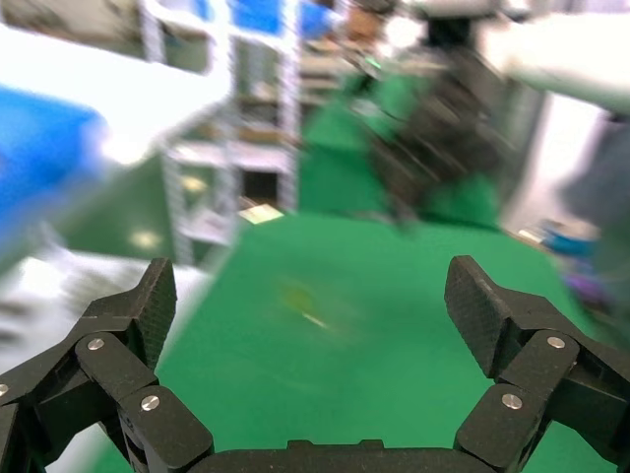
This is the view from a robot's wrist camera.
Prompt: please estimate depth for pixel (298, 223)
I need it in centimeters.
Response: 86.3 cm.

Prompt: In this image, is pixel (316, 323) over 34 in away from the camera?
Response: No.

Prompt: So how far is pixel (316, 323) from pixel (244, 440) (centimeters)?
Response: 20.3 cm.

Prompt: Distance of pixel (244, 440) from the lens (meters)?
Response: 0.459 m.

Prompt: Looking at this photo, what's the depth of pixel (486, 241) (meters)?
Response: 0.811 m.

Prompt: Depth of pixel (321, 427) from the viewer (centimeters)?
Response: 47.9 cm.

